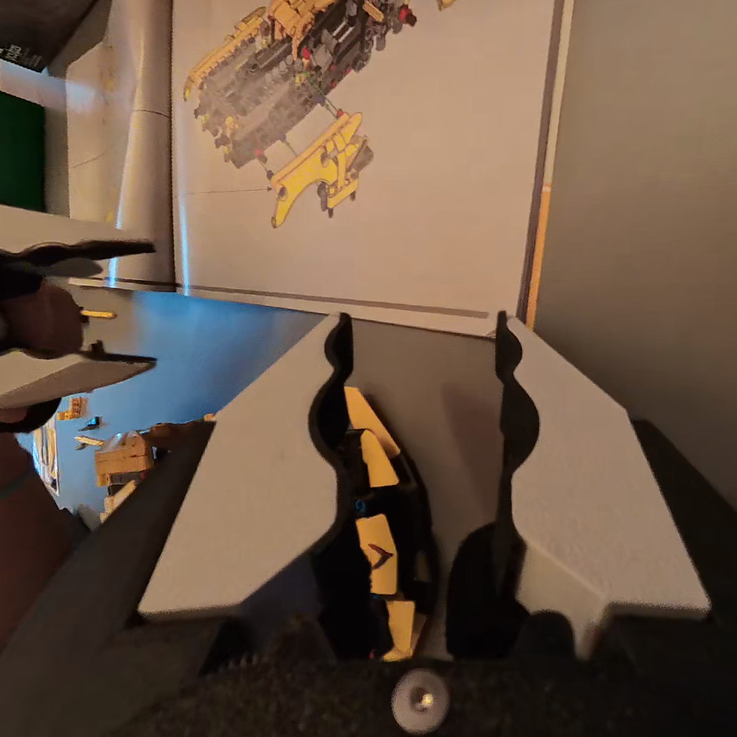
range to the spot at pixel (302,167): 23 centimeters.
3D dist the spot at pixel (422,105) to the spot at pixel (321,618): 20 centimeters.
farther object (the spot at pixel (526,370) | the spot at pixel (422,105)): The spot at pixel (422,105).
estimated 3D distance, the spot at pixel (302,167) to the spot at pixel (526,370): 17 centimeters.
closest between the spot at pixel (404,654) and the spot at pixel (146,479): The spot at pixel (146,479).
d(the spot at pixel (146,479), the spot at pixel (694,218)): 14 centimeters.
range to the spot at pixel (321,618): 19 centimeters.
